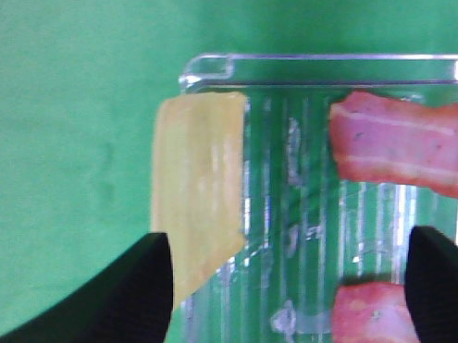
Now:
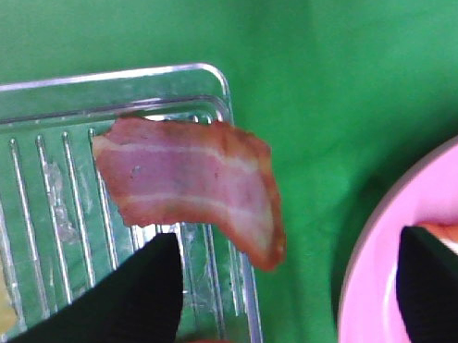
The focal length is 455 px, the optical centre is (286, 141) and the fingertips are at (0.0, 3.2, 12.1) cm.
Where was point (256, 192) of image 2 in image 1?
out of view
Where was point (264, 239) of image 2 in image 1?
out of view
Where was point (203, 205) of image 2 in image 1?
[413, 171]
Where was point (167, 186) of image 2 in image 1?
[379, 151]
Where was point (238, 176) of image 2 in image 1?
out of view
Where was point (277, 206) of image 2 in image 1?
out of view
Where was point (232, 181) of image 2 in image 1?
out of view
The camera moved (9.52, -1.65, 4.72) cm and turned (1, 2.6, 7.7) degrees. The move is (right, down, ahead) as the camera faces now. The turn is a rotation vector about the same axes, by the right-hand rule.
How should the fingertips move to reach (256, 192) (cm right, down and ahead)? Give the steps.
Match in image 1: out of view, so can't triangulate
Depth ≈ 13.3 cm
Right of the camera = (x − centre x) × depth / focal length = (256 − 286) × 13.3 / 455 = -0.9 cm
Down from the camera = (y − centre y) × depth / focal length = (192 − 141) × 13.3 / 455 = 1.5 cm
From the fingertips = (right, down, depth) − fingertips = (-0.9, 1.5, 13.3) − (0.0, 3.2, 12.1) = (-0.9, -1.7, 1.2) cm
Would closing now pinch that exact spot? no
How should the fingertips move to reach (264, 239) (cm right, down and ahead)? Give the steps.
Match in image 1: out of view, so can't triangulate
Depth ≈ 13.4 cm
Right of the camera = (x − centre x) × depth / focal length = (264 − 286) × 13.4 / 455 = -0.6 cm
Down from the camera = (y − centre y) × depth / focal length = (239 − 141) × 13.4 / 455 = 2.9 cm
From the fingertips = (right, down, depth) − fingertips = (-0.6, 2.9, 13.4) − (0.0, 3.2, 12.1) = (-0.6, -0.3, 1.3) cm
Would closing now pinch that exact spot? maybe
